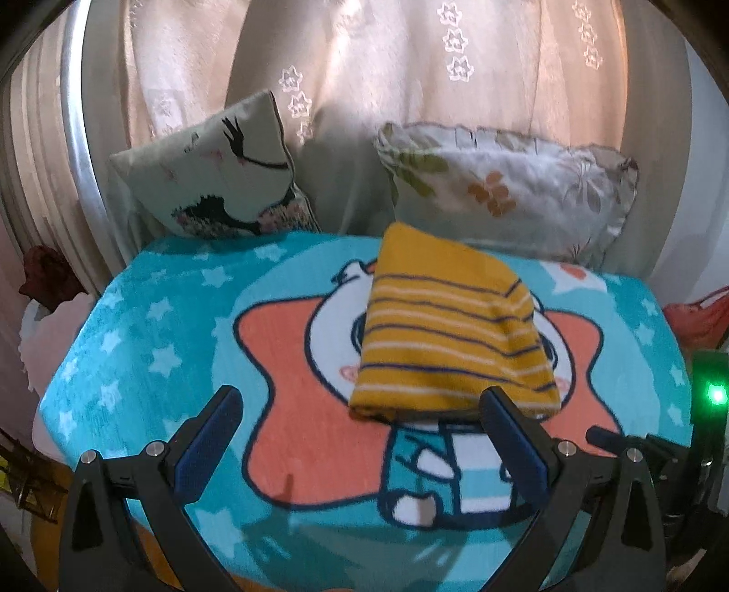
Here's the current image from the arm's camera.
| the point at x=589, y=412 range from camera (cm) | 24 |
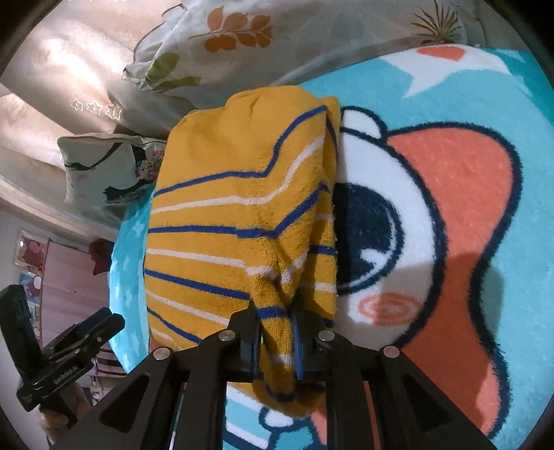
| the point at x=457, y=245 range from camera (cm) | 9 |
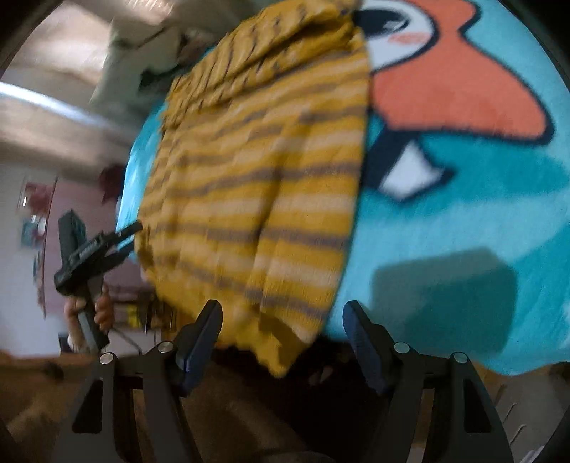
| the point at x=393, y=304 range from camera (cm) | 10 |
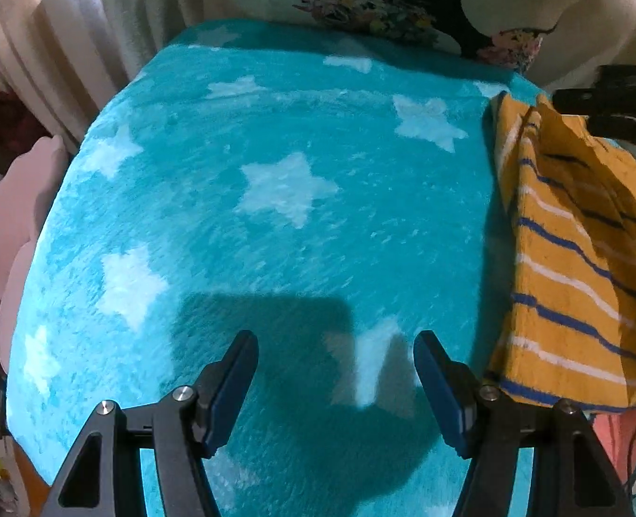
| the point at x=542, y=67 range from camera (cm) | 22 |
